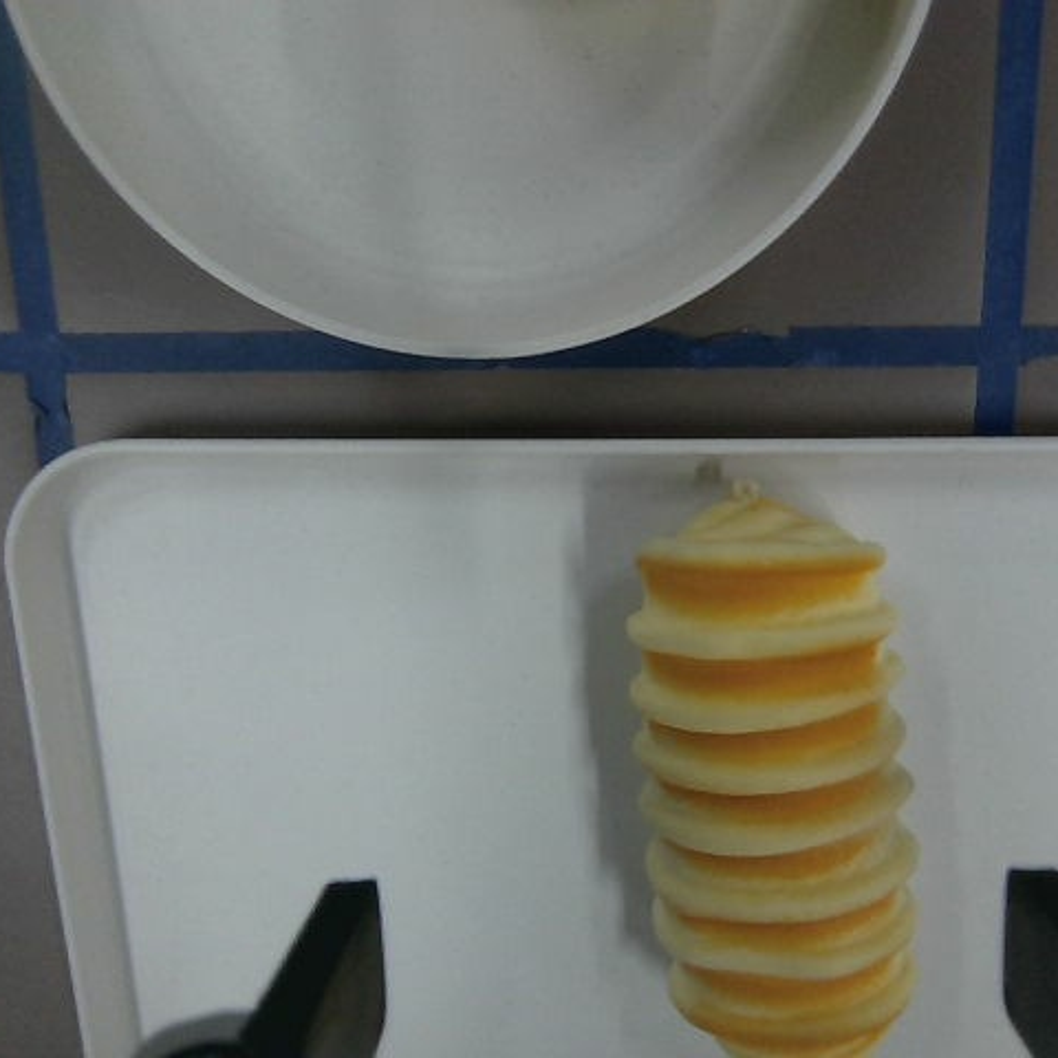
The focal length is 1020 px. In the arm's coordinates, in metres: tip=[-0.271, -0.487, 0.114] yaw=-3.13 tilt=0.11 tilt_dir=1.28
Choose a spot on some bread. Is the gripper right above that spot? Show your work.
Bread: at (765, 772)
Where the gripper would land: (675, 716)
Offset right in the image ~ 0.021 m
Offset up in the image ~ -0.012 m
Image right, in the arm's axes = (cos(yaw), sin(yaw)) = (cos(-3.13), sin(-3.13)) = (-1.000, -0.012)
Image up, in the arm's axes = (-sin(yaw), cos(yaw)) = (0.012, -1.000)
Move = offset right * image right + offset up * image up = 0.021 * (-1.000, -0.012) + (-0.012) * (0.012, -1.000) = (-0.021, 0.012) m
New position = tip + move = (-0.271, -0.487) + (-0.021, 0.012) = (-0.292, -0.475) m
Length of the move = sqrt((-0.021)**2 + 0.012**2) = 0.024 m
Lined up (within 0.02 m)? 0.024 >= 0.02, so no
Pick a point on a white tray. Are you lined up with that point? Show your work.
White tray: at (344, 664)
Where the gripper would land: (675, 716)
Offset right in the image ~ -0.088 m
Offset up in the image ~ 0.001 m
Image right, in the arm's axes = (cos(yaw), sin(yaw)) = (cos(-3.13), sin(-3.13)) = (-1.000, -0.012)
Image up, in the arm's axes = (-sin(yaw), cos(yaw)) = (0.012, -1.000)
Move = offset right * image right + offset up * image up = -0.088 * (-1.000, -0.012) + 0.001 * (0.012, -1.000) = (0.088, 0.000) m
New position = tip + move = (-0.271, -0.487) + (0.088, 0.000) = (-0.183, -0.487) m
Length of the move = sqrt(0.088**2 + 0.000**2) = 0.088 m
Lined up (within 0.02 m)? 0.088 >= 0.02, so no
